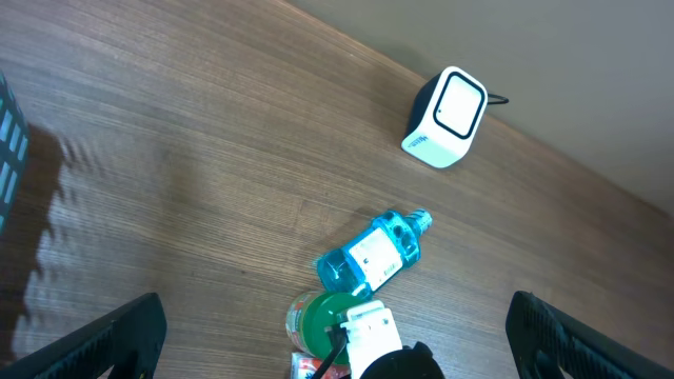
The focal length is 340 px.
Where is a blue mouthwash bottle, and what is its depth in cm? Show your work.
Location: (356, 267)
Edges: (363, 231), (394, 274)
Size in the image = √((394 - 363)² + (274 - 231)²) = 53 px
Actual size ≈ 6.6 cm
Depth = focal length × actual size / size in the image = 340 × 6.6 / 53 = 42.3 cm
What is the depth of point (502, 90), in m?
0.591
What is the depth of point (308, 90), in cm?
47.9
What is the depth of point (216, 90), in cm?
42.0
